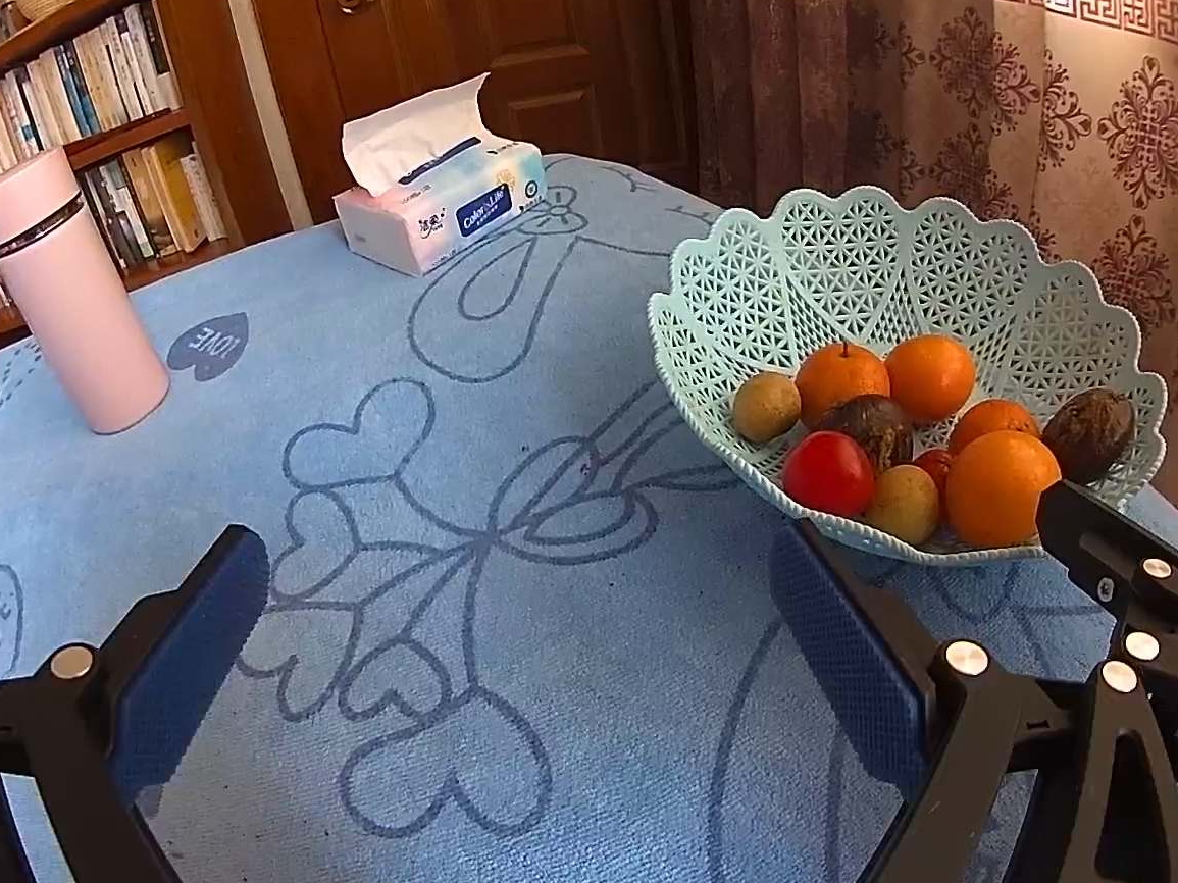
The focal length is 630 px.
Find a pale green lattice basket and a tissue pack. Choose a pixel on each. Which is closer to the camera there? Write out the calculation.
Pale green lattice basket: pixel (856, 267), depth ≈ 27.7 cm
Tissue pack: pixel (487, 179), depth ≈ 40.9 cm
Comparison: 27.7 < 40.9
Closer to the camera: pale green lattice basket
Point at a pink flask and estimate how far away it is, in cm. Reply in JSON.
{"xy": [34, 220], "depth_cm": 24.2}
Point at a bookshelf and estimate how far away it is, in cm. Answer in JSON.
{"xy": [215, 110], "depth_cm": 92.9}
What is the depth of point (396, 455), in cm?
26.2
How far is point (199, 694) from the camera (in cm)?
7.2
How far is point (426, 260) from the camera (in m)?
0.393
